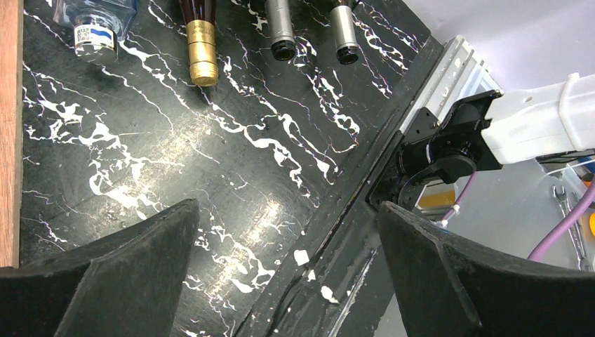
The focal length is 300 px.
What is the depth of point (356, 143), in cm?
43.3
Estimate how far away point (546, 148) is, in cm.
28.7
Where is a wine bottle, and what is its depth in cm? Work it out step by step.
Location: (283, 45)
Edge pixels: (269, 31), (292, 28)
Apparent size = √((292 − 269)² + (31 − 28)²) = 23 px
Real size ≈ 2.7 cm
Depth = focal length × real size / apparent size = 300 × 2.7 / 23 = 35.2 cm
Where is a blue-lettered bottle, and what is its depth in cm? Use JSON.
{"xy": [99, 17], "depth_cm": 26.5}
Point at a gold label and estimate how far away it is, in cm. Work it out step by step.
Location: (199, 27)
Edge pixels: (186, 32), (214, 32)
Apparent size = 214 − 186 = 28 px
Real size ≈ 2.8 cm
Depth = focal length × real size / apparent size = 300 × 2.8 / 28 = 30.0 cm
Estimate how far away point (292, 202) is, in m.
0.378
